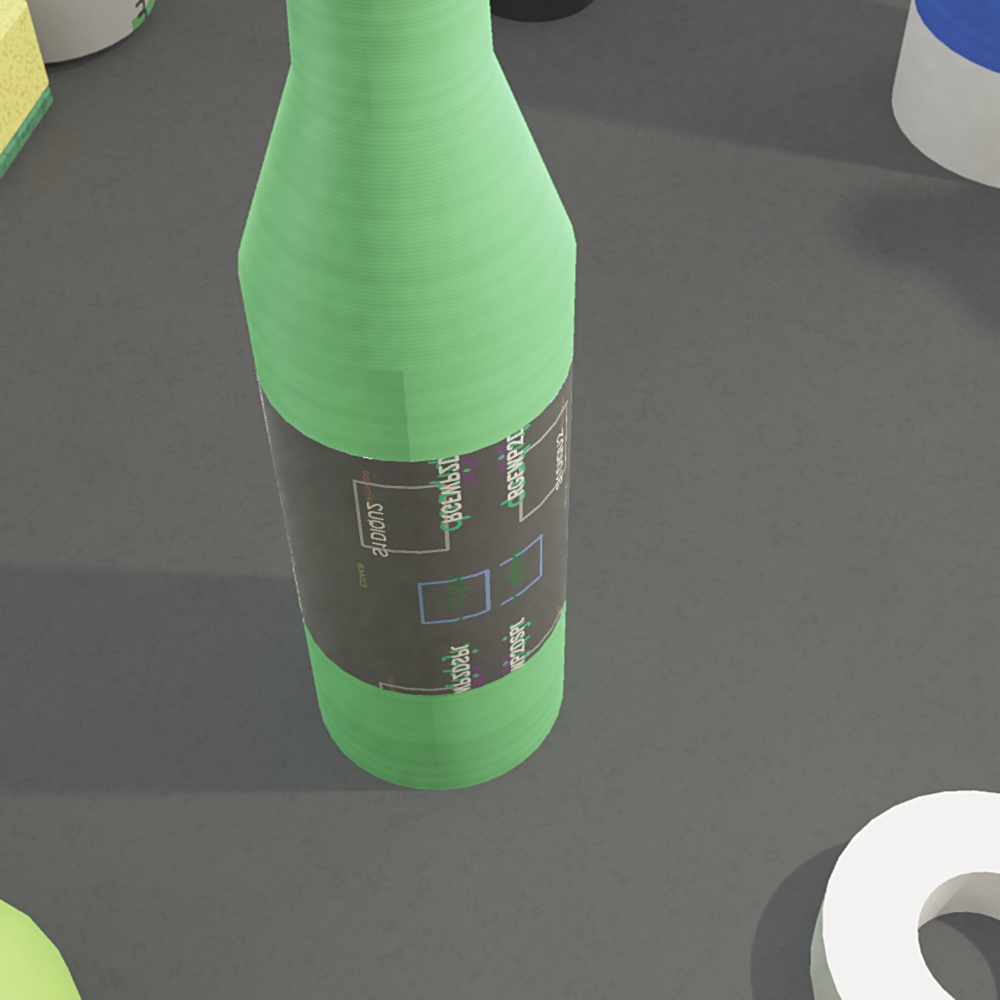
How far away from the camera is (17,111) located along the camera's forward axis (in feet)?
1.696

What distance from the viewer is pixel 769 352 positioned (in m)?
0.458

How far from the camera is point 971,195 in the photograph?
19.78 inches

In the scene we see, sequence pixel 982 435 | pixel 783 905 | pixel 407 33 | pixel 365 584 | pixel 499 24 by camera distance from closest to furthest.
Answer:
pixel 407 33 → pixel 365 584 → pixel 783 905 → pixel 982 435 → pixel 499 24

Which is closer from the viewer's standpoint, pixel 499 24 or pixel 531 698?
pixel 531 698

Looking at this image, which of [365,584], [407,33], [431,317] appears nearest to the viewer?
[407,33]

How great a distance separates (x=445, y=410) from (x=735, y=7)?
0.357m

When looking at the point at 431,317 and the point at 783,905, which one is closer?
the point at 431,317

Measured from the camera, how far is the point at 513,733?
1.177 feet

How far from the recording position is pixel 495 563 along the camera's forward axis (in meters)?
0.307

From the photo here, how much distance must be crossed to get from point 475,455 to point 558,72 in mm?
303

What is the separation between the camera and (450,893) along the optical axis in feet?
1.147

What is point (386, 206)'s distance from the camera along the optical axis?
0.811 feet

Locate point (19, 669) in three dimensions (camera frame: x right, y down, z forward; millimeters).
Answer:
(-119, 42, 390)

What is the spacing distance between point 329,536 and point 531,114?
0.890 feet

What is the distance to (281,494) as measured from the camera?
0.314 meters

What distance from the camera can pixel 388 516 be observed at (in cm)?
29.1

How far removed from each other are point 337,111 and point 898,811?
0.195 metres

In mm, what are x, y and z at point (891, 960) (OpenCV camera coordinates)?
(79, 93, 318)

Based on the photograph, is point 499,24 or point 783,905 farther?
point 499,24

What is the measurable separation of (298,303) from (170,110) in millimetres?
304

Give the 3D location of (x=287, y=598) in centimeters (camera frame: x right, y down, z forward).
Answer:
(-5.4, 2.5, 40.3)

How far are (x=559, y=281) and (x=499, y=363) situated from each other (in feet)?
0.060
